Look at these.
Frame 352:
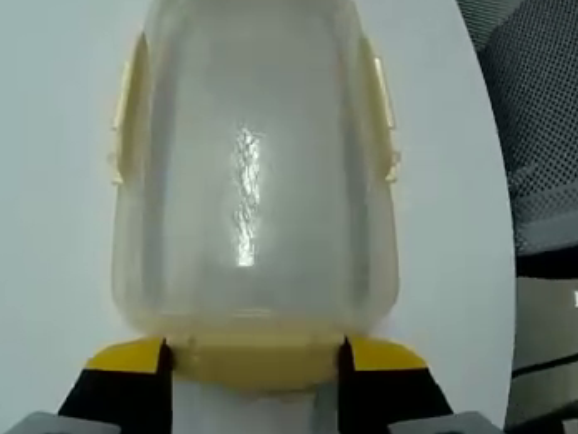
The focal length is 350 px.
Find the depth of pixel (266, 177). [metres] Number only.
0.157

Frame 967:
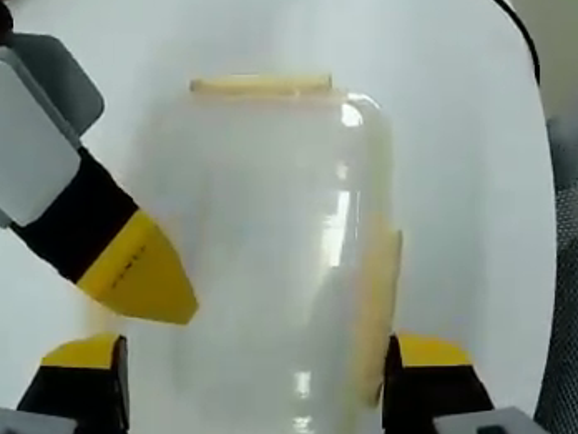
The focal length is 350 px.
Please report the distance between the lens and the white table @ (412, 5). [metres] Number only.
0.215

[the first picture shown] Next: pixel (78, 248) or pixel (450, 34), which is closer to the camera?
pixel (78, 248)

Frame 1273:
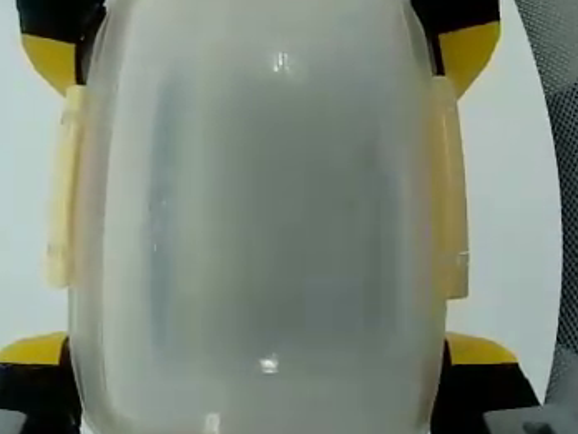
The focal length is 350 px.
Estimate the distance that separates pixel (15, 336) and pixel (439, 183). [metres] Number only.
0.231

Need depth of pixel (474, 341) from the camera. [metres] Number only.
0.094

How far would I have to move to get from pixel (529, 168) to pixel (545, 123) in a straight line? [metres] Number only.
0.034

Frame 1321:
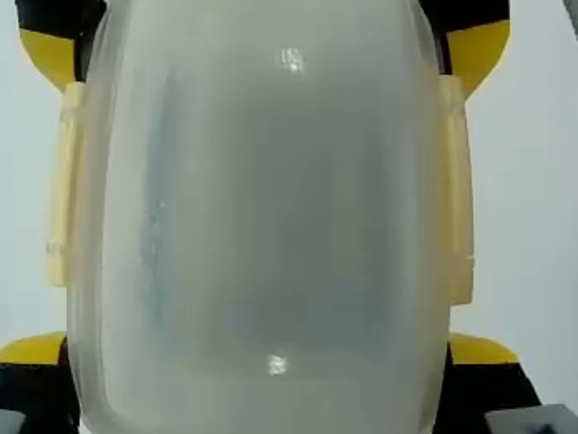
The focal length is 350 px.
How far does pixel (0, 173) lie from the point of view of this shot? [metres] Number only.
0.162

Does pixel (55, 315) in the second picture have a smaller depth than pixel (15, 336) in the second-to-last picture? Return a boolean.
false

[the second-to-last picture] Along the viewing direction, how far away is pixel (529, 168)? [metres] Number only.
0.162

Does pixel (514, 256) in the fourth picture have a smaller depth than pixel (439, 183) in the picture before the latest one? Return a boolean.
false

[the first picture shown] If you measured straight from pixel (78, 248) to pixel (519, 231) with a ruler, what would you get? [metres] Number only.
0.257

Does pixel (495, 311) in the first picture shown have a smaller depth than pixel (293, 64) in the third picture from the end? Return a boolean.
true

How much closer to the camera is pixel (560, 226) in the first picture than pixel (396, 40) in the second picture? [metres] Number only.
0.045

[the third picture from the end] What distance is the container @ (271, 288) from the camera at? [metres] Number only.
0.194

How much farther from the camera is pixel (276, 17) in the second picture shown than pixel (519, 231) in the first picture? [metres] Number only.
0.042

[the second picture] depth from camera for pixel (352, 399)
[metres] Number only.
0.173

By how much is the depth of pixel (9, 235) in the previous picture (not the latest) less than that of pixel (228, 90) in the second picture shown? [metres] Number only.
0.064

